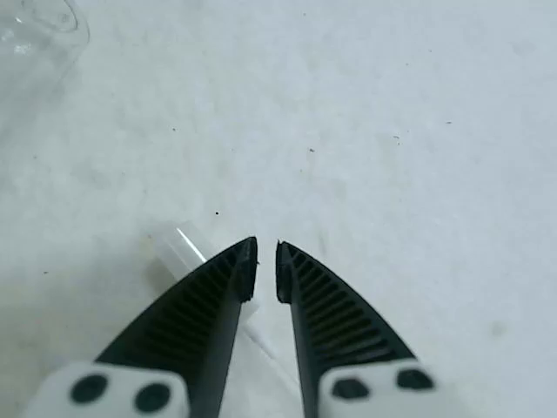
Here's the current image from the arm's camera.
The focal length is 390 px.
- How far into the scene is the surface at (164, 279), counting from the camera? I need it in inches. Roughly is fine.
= 6
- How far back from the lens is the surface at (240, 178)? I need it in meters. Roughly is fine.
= 0.17
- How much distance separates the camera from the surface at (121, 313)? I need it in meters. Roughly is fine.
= 0.14
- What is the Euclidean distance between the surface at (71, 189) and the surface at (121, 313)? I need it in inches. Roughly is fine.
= 2
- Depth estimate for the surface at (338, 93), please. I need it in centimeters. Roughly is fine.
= 19
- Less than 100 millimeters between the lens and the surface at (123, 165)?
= No
